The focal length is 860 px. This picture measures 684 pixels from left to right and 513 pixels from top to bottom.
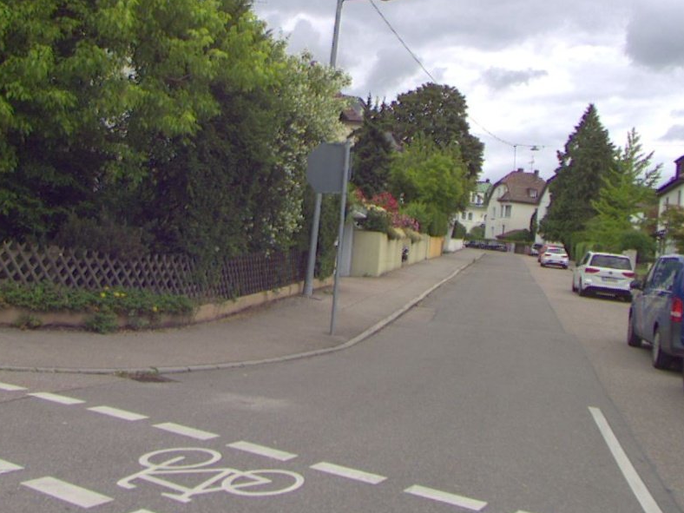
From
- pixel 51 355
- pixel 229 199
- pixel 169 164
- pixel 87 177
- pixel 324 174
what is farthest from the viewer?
pixel 324 174

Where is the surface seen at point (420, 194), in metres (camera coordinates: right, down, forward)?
(5.10, -4.14, 59.94)

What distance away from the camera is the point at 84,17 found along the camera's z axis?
35.4 ft

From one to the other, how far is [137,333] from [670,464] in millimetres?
6973

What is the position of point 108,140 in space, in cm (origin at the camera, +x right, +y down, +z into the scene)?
(-379, -182, 1347)

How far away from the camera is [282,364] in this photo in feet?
38.4

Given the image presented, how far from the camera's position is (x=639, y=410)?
10.9 meters

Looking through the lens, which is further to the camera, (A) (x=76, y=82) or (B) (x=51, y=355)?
(A) (x=76, y=82)

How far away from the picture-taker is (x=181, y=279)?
43.4ft

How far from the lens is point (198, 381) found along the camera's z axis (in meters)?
9.65

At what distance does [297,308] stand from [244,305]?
2.13m

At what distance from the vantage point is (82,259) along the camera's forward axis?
1149 cm

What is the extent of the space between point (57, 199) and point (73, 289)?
1.94m

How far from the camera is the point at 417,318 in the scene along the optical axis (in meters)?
20.0

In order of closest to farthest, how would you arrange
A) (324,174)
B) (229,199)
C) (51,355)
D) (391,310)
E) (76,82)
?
(51,355) → (76,82) → (229,199) → (324,174) → (391,310)

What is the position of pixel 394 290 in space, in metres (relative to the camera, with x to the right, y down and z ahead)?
(1.52, 1.00, 27.08)

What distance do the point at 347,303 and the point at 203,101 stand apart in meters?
9.57

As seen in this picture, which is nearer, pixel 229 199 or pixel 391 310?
pixel 229 199

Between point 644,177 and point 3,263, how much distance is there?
7030 cm

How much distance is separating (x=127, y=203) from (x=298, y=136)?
17.6ft

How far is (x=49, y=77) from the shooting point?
1167 cm

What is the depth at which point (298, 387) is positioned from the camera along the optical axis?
9.78 m

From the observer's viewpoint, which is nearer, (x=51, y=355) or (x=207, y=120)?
(x=51, y=355)
